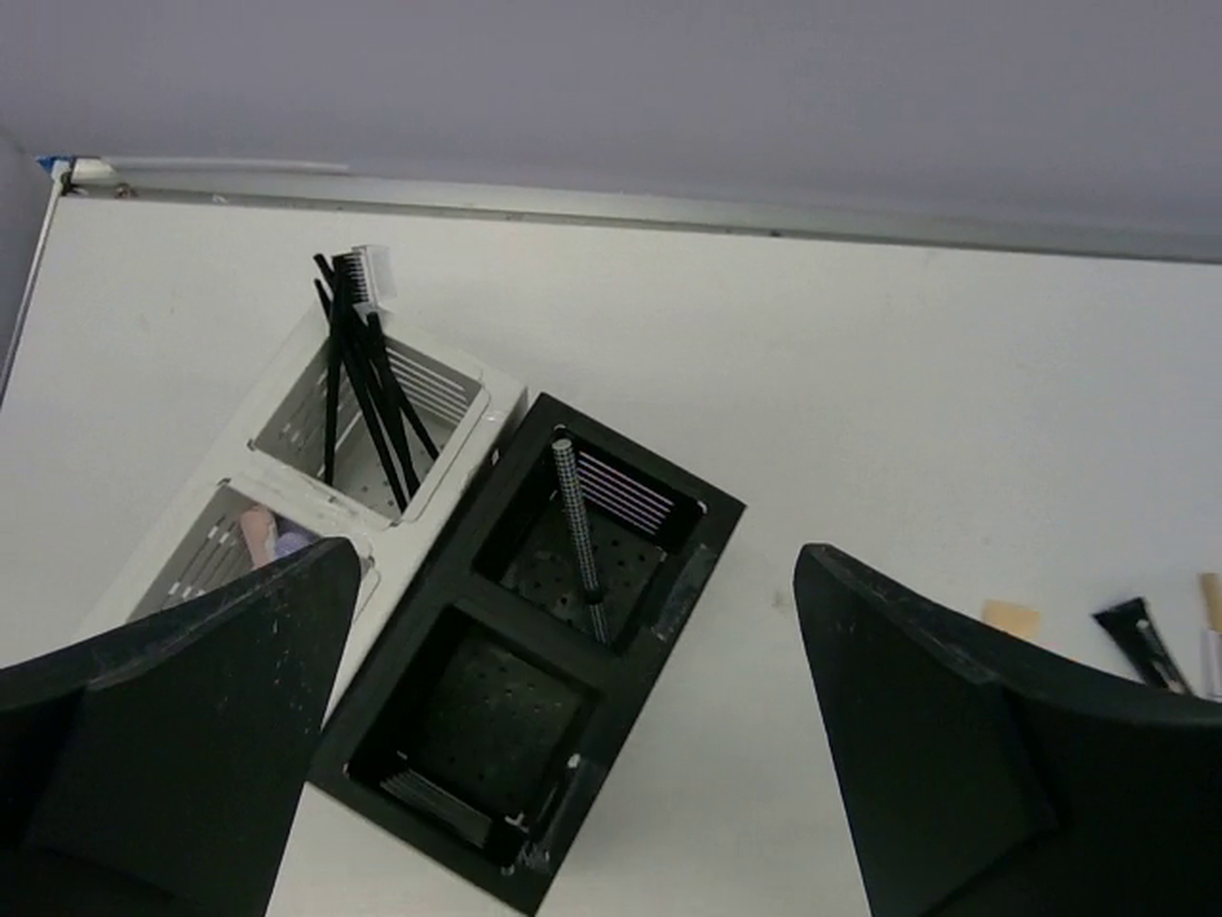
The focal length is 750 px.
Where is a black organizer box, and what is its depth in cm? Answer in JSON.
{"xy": [478, 734], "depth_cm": 39.4}
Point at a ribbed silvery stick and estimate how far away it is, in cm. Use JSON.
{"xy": [562, 449], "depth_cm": 34.0}
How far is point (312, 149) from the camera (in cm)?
51.0
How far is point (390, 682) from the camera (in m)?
0.298
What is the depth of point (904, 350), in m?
0.507
